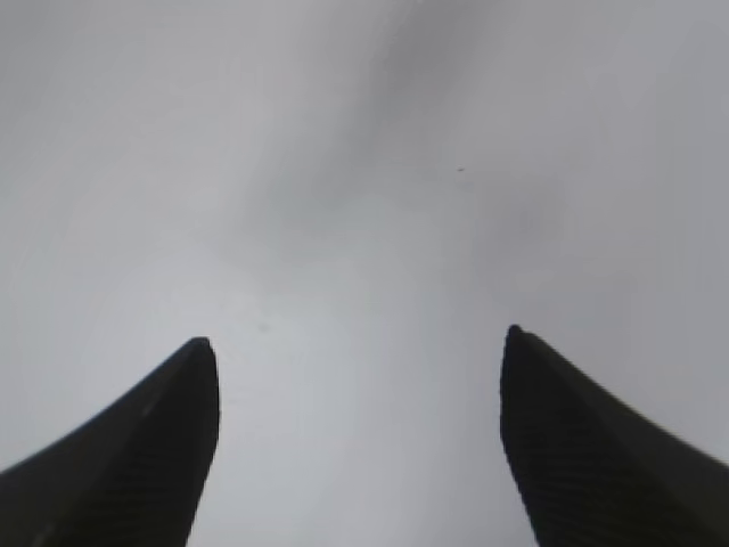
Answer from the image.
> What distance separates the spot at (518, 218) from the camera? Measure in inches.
10.7
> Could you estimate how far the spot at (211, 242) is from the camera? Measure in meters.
0.256
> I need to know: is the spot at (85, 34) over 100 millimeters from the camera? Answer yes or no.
Yes.
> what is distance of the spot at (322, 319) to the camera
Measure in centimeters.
26.5
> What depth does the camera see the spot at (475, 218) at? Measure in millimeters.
269
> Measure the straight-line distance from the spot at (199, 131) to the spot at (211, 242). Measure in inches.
2.0
